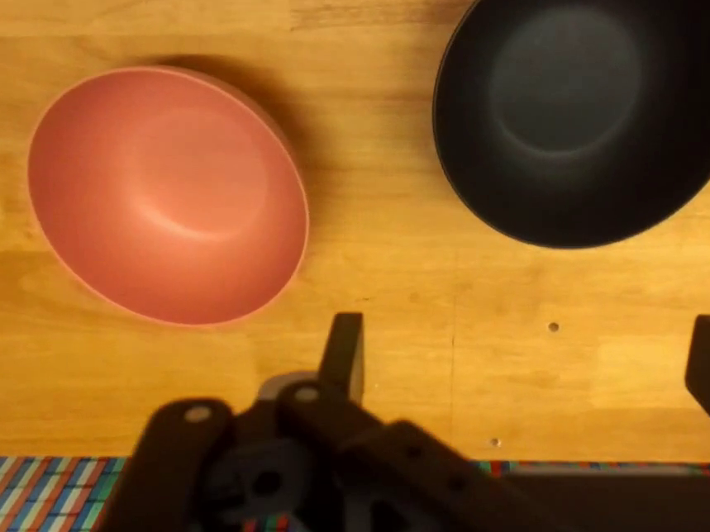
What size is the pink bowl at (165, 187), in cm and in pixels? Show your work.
True size ≈ 16.5 cm
Opposite edges: (30, 195), (304, 195)
Size in pixels = 304 − 30 = 274 px
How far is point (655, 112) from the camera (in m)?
0.38
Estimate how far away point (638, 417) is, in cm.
53.0
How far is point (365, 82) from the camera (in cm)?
39.2
